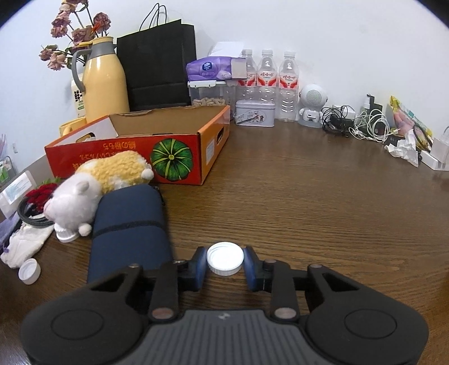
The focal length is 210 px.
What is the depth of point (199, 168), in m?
0.25
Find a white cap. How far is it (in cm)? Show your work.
Position in the image: (225, 256)
Edge pixels: (225, 241), (225, 276)
Size in the image = 276 - 241 = 35 px
Actual size ≈ 2.5 cm
Distance from the camera = focal length × actual size / size in the image = 210 × 2.5 / 35 = 15.0 cm
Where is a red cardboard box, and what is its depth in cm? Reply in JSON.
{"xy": [181, 141], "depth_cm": 23.3}
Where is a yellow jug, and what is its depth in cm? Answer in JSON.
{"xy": [102, 86], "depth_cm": 42.1}
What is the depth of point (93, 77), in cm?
39.7
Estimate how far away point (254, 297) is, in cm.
14.1
